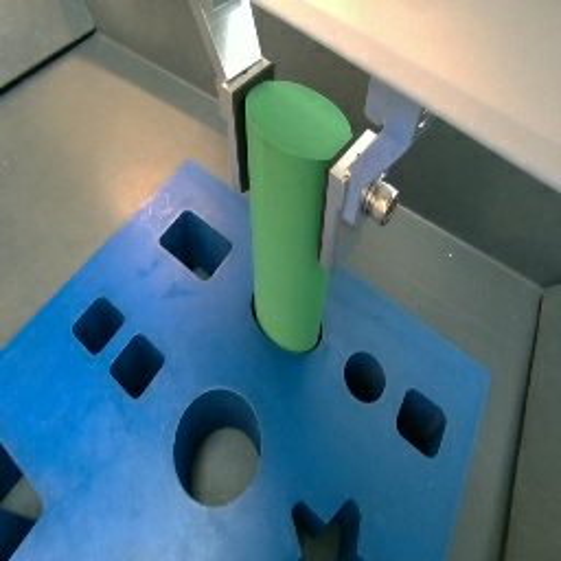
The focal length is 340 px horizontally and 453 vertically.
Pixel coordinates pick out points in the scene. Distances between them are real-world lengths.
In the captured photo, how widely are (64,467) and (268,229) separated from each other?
0.130 m

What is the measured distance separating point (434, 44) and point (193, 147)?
1.009ft

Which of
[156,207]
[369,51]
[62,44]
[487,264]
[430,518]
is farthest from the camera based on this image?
[62,44]

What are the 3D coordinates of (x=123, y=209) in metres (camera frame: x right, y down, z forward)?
(-0.134, -0.048, 0.304)

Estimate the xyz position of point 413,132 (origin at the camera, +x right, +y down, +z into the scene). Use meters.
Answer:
(0.038, -0.030, 0.093)

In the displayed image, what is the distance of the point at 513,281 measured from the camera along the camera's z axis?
0.925ft

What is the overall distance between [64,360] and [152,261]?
64 mm

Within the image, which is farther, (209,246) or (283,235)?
(209,246)

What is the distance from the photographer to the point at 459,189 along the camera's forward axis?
0.283 metres

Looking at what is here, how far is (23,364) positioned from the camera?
0.183m

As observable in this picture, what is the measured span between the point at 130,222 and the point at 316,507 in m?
0.175

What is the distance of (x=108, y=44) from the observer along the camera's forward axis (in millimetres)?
424

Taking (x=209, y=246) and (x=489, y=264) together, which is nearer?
(x=209, y=246)

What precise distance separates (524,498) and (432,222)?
0.173m

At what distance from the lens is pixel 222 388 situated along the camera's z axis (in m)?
0.182

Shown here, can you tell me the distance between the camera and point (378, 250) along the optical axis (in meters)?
0.292

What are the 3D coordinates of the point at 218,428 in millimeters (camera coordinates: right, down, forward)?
(-36, 72, 220)

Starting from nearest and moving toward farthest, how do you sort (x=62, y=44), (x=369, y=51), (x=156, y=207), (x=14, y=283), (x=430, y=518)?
(x=369, y=51) < (x=430, y=518) < (x=156, y=207) < (x=14, y=283) < (x=62, y=44)

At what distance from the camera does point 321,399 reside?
181 millimetres

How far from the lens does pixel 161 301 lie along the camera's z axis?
204 millimetres

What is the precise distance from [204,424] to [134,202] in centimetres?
17.8

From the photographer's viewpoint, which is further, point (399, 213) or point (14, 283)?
point (399, 213)

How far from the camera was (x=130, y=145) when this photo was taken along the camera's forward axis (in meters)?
0.342
